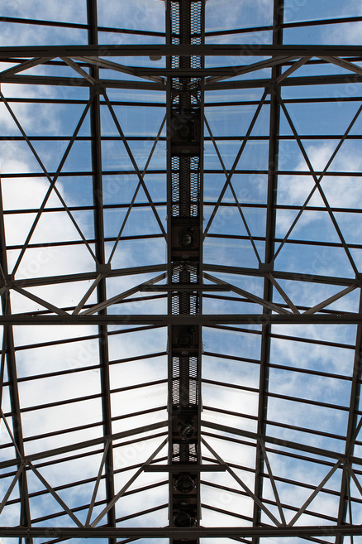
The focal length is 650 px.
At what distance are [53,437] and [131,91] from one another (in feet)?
34.4

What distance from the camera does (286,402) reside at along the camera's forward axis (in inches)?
796

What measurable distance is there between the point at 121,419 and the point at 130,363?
1.94m

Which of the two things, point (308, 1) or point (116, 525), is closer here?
point (308, 1)

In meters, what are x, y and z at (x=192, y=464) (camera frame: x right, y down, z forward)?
(0.37, 6.01, 19.93)

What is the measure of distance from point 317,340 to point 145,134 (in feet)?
25.5

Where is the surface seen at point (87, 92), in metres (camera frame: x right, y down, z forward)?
(-2.50, -4.75, 17.81)

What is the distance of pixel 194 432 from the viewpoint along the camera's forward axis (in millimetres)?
19753

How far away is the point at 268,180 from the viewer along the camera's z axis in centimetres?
1879

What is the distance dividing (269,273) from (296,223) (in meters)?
1.63

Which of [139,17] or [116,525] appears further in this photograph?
[116,525]

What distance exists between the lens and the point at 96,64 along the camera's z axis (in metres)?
16.1

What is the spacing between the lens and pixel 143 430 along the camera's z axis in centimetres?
2109

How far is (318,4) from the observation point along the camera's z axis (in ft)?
55.7

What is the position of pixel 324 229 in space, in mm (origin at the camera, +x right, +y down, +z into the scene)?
(4028, -1170, 18371)

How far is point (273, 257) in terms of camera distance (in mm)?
19054

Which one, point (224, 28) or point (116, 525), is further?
point (116, 525)

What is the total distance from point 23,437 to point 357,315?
10.8 m

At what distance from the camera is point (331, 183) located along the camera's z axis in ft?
59.0

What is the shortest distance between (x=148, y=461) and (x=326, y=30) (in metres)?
13.0

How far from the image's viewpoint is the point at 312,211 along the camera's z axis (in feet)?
60.6
